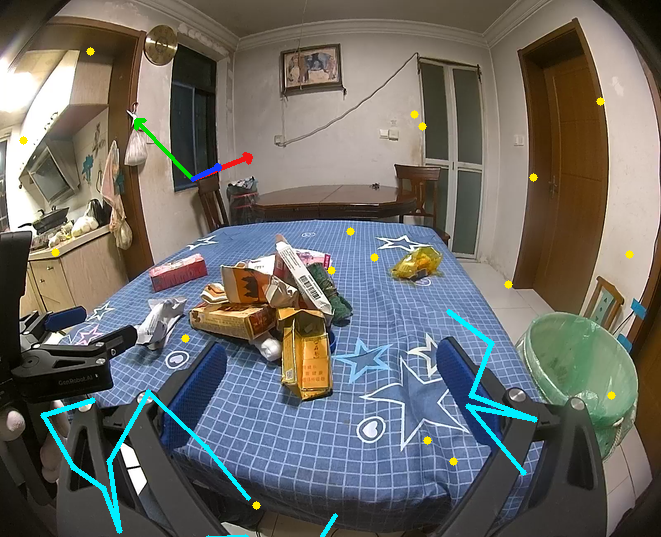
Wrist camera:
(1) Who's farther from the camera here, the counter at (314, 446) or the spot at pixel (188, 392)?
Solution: The counter at (314, 446) is farther.
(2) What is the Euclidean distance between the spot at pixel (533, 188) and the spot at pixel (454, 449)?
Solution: Just about 2.093m.
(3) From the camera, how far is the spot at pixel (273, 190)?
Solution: About 2.410m.
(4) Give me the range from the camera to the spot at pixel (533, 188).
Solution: 1.443m.
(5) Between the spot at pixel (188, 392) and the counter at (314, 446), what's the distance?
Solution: Straight line: 0.163m.
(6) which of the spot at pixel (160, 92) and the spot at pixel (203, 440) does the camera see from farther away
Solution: The spot at pixel (160, 92) is farther.
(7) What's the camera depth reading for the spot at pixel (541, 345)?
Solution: Around 0.324m.
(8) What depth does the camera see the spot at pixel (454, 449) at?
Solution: Roughly 0.164m from the viewpoint.
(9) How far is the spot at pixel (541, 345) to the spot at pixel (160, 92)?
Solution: It's about 2.276m.
